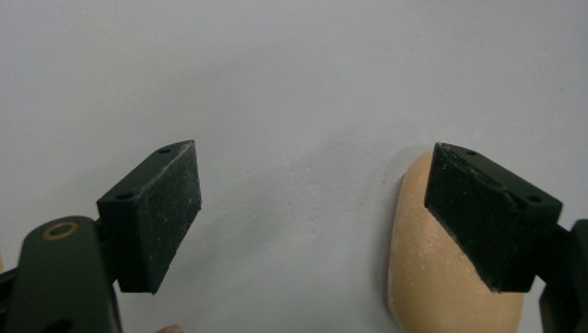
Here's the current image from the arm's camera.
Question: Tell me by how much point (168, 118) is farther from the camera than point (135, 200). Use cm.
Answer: 8.4 cm

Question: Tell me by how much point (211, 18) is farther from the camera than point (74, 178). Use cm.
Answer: 4.7 cm

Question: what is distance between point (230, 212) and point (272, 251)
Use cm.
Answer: 2.6 cm

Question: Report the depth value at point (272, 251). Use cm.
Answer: 13.6 cm

